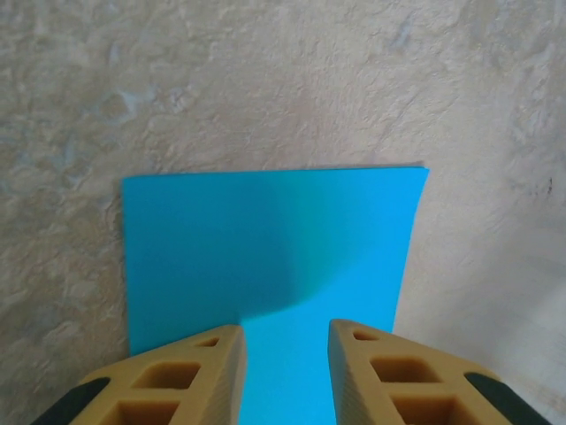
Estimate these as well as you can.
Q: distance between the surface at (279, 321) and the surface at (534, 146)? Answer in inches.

6.1 in

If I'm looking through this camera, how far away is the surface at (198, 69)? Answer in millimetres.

69 mm

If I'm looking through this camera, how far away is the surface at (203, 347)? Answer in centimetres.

7.6 cm

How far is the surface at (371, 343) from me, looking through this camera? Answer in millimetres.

75 mm

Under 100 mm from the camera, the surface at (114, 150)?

Yep

